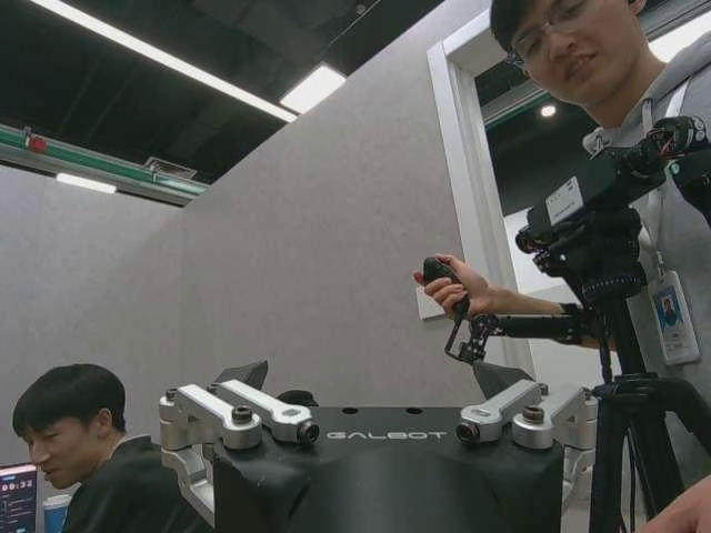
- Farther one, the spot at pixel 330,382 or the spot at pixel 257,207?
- the spot at pixel 257,207
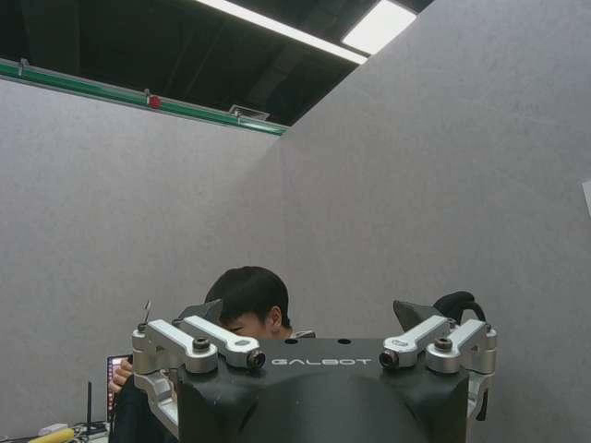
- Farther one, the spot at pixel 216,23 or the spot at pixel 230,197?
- the spot at pixel 216,23
